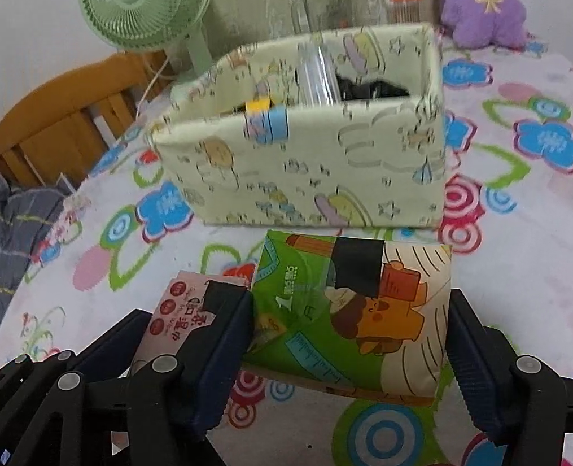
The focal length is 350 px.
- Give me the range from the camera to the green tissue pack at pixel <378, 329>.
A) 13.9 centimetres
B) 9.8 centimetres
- B) 9.8 centimetres
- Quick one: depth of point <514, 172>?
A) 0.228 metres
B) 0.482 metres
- A) 0.228 metres
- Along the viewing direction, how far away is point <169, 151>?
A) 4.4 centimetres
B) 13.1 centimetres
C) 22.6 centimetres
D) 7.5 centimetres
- C) 22.6 centimetres
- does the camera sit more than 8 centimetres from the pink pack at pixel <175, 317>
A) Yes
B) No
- A) Yes
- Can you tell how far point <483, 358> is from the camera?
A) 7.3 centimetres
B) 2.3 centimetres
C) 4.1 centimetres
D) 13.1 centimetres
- A) 7.3 centimetres
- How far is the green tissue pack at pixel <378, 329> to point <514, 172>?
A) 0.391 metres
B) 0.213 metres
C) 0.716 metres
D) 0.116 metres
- B) 0.213 metres
